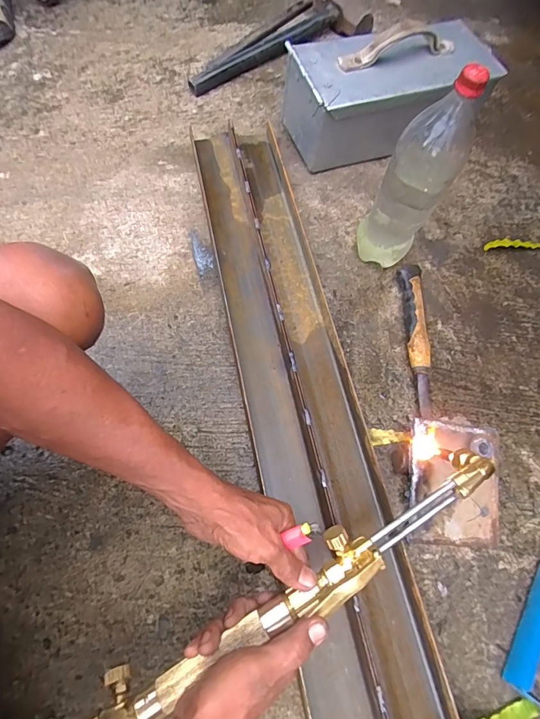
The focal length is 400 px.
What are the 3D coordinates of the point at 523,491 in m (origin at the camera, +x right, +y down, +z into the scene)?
(0.345, 0.181, 0.540)

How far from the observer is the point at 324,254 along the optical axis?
26.18 inches

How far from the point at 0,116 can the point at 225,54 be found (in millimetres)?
474

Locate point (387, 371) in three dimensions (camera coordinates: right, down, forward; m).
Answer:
(0.175, 0.019, 0.592)

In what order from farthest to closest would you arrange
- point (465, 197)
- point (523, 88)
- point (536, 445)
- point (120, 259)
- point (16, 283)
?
point (523, 88), point (465, 197), point (120, 259), point (536, 445), point (16, 283)

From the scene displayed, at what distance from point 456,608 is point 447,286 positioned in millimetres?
465

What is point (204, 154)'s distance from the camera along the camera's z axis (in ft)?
2.416

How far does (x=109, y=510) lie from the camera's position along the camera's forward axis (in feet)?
1.671

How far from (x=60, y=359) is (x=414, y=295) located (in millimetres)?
508

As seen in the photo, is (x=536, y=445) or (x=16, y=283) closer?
(x=16, y=283)

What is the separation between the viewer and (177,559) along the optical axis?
1.591ft

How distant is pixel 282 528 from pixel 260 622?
0.083m

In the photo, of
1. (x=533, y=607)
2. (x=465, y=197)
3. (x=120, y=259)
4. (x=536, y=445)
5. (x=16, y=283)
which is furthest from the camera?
(x=465, y=197)

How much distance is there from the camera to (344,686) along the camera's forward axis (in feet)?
1.396

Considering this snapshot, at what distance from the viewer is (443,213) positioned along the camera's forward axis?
71.9 cm

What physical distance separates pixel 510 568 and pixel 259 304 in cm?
48.4

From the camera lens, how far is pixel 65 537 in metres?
0.495

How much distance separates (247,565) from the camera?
1.570 ft

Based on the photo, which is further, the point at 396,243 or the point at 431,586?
the point at 396,243

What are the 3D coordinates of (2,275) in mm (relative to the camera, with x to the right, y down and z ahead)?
(-203, -64, 300)

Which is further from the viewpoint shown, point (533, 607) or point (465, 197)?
point (465, 197)

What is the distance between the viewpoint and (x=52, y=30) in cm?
87.7

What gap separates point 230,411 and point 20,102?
789 mm
